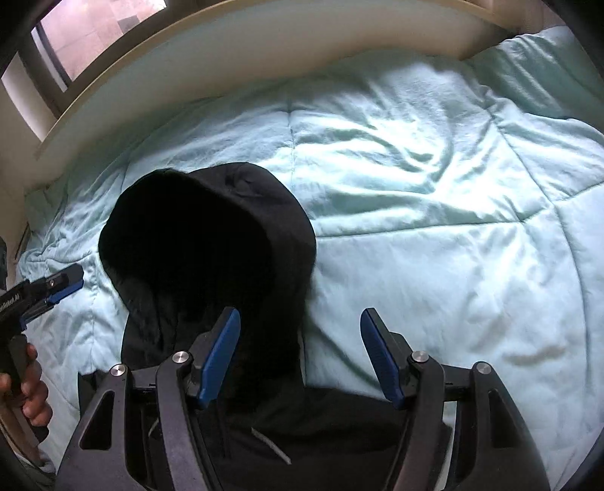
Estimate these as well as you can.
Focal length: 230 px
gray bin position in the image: Not found
distance from camera to pixel (x=168, y=71): 293 mm
pixel (x=254, y=58) camera distance: 309 mm
the bedspread @ (x=433, y=196) distance to camera: 229 mm
